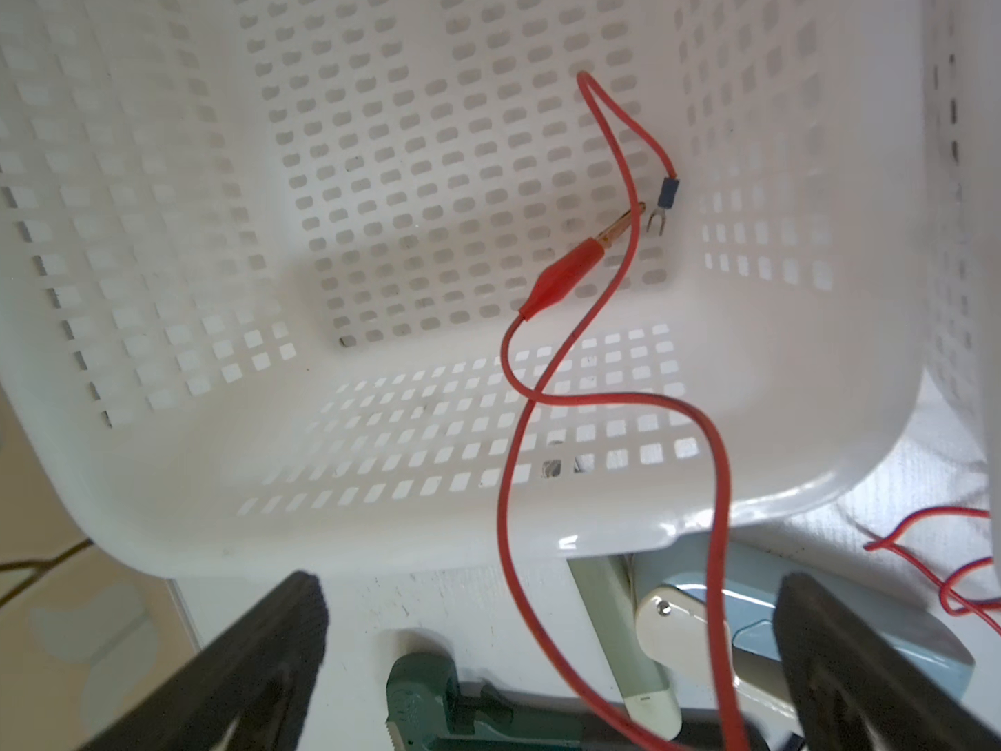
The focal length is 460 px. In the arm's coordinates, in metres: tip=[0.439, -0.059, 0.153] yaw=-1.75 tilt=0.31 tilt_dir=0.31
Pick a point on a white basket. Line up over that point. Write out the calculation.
White basket: at (251, 158)
Where the gripper would land: (567, 503)
Offset right in the image ≈ -0.160 m
Offset up in the image ≈ 0.103 m
Image right, in the arm's axes = (cos(yaw), sin(yaw)) = (cos(-1.75), sin(-1.75)) = (-0.178, -0.984)
Image up, in the arm's axes = (-sin(yaw), cos(yaw)) = (0.984, -0.178)
Move = offset right · image right + offset up · image up = -0.160 · (-0.178, -0.984) + 0.103 · (0.984, -0.178) = (0.130, 0.139) m
Target = tip + move = (0.439, -0.059) + (0.130, 0.139) = (0.569, 0.080) m
Length of the move = √(0.130² + 0.139²) = 0.190 m
Lined up already (within 0.02 m)? 0.190 ≥ 0.02, so no
